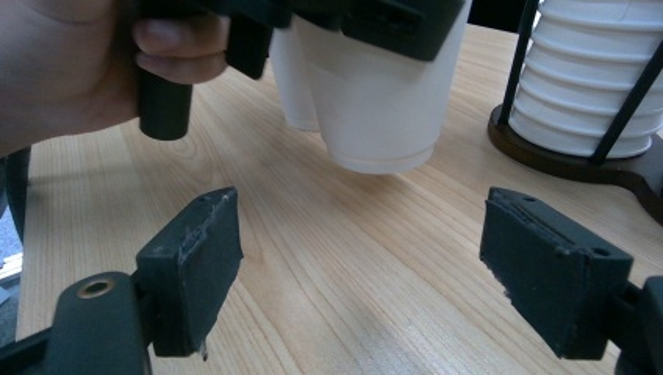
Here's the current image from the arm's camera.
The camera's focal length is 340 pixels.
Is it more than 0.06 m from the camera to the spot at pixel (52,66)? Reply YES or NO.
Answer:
YES.
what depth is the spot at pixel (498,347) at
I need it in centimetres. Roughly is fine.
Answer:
13 cm.
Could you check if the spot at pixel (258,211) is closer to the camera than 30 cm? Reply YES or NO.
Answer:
YES.
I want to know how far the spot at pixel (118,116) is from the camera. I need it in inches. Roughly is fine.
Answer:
7 in.
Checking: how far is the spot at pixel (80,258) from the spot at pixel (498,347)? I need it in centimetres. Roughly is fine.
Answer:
20 cm.
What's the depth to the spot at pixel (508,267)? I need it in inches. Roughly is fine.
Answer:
3 in.
